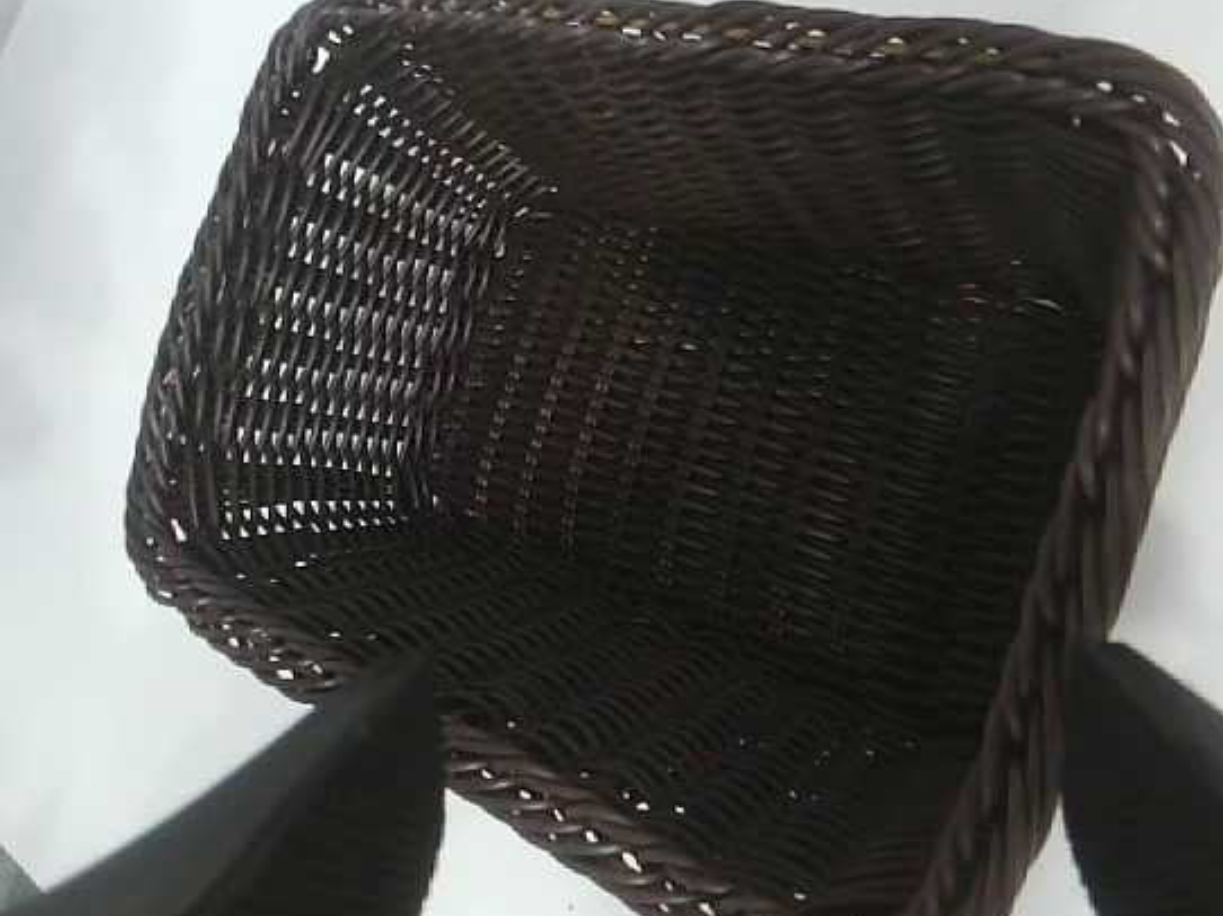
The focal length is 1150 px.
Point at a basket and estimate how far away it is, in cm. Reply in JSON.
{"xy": [680, 465], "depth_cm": 37.6}
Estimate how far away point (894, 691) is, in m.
0.33
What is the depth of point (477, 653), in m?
0.31
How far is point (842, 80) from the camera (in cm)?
26.3
